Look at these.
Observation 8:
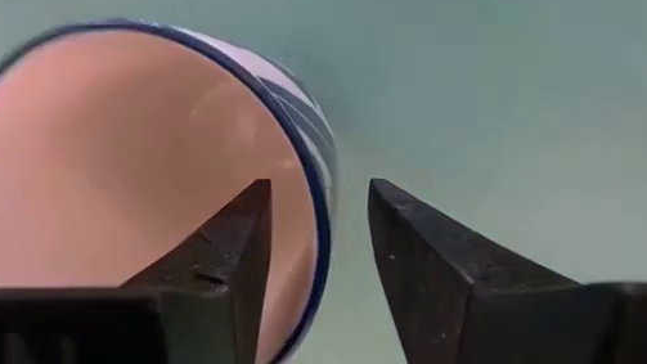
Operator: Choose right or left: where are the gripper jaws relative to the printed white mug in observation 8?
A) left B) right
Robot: B
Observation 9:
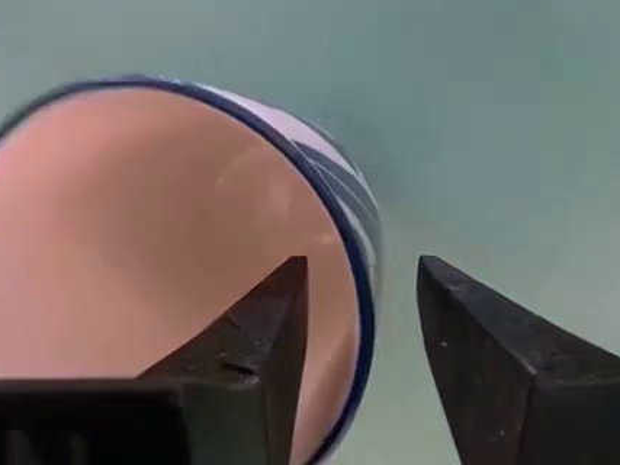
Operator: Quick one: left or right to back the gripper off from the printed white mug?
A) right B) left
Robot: A
